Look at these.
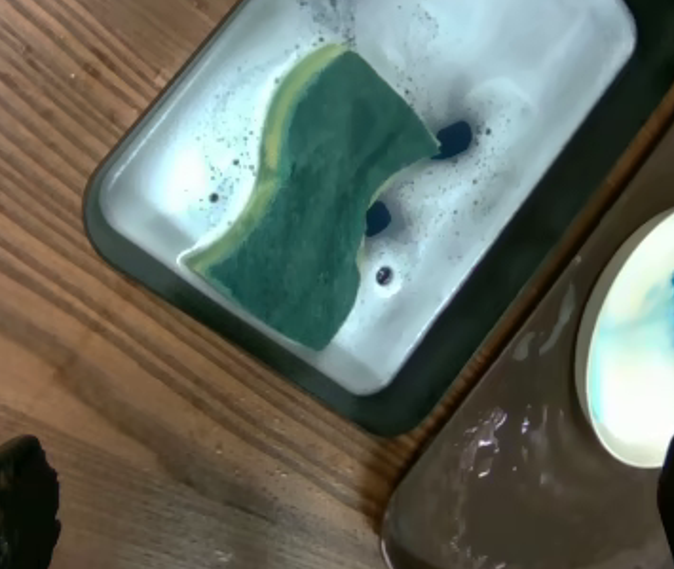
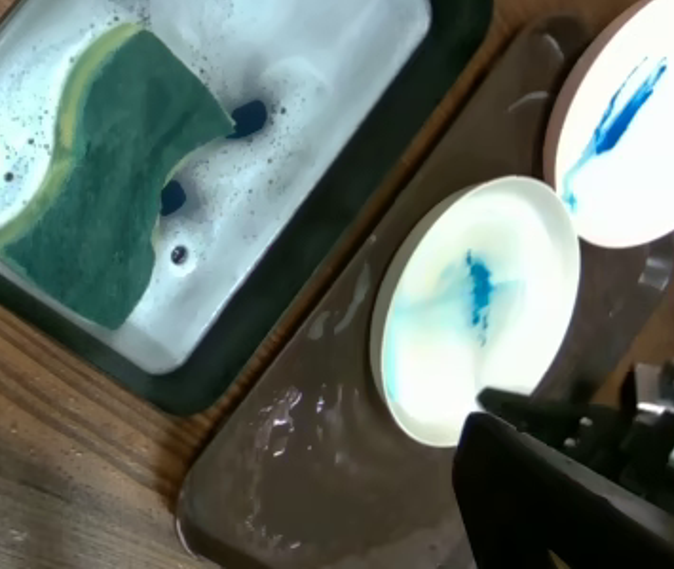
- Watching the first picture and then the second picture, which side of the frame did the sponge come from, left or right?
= right
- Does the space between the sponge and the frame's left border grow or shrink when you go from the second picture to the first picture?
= grow
